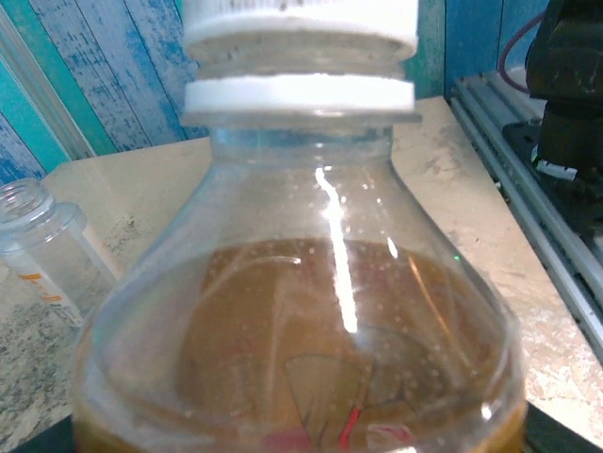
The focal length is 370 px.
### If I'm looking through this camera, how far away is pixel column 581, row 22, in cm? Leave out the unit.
27.3

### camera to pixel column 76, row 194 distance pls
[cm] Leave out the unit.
57.6

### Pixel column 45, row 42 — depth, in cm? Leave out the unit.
63.6

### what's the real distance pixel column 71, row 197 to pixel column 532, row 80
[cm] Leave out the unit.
62.1

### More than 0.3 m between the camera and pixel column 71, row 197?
Yes

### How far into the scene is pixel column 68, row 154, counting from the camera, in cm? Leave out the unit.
73.9

